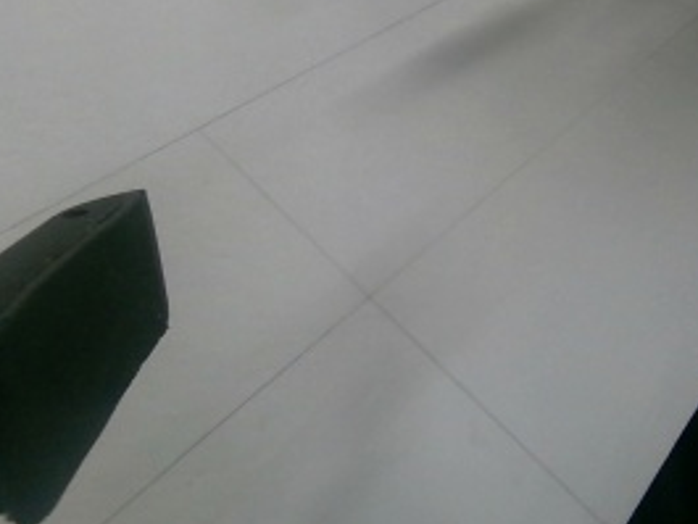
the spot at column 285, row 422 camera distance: 7 in
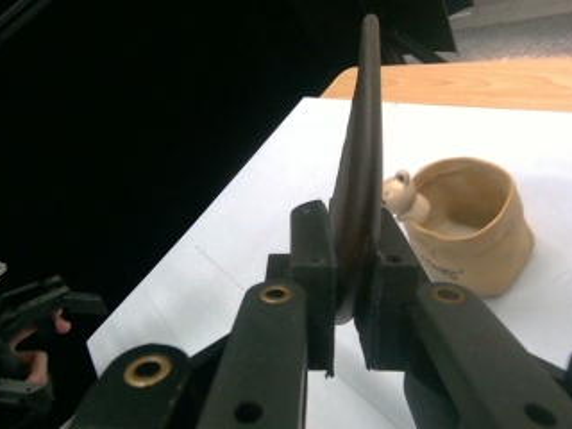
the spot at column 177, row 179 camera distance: 49 in
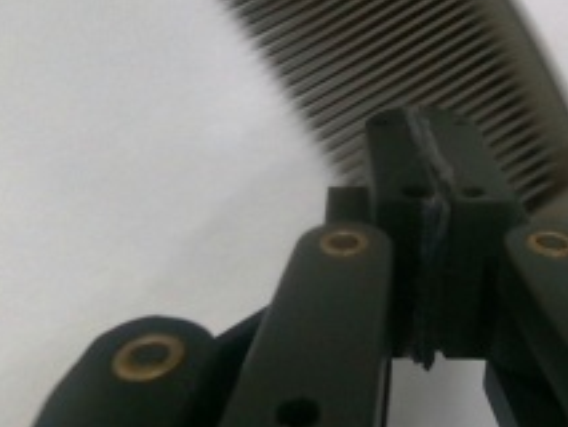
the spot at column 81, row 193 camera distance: 5 in
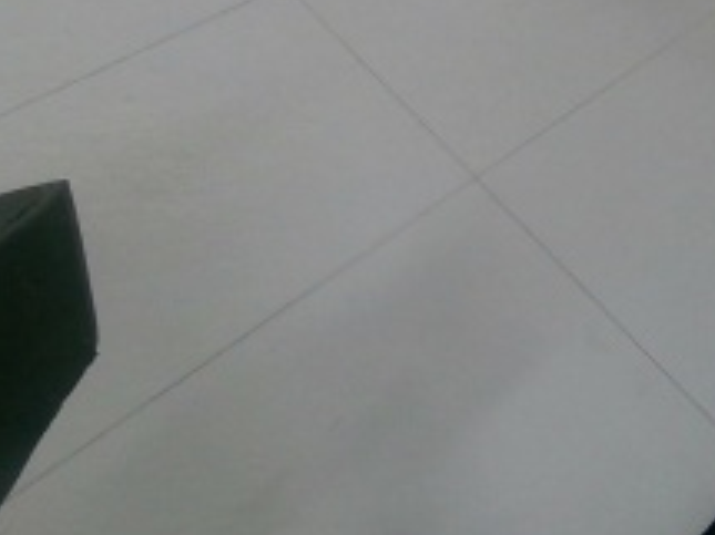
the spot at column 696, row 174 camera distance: 9 in
